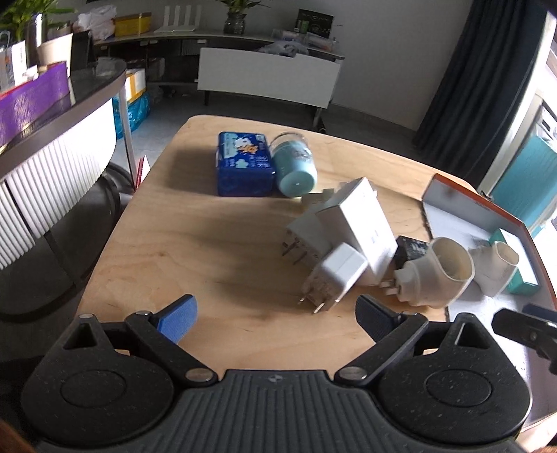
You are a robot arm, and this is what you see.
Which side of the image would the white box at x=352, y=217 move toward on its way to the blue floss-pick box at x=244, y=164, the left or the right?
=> left
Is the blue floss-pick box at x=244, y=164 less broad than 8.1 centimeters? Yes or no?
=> yes
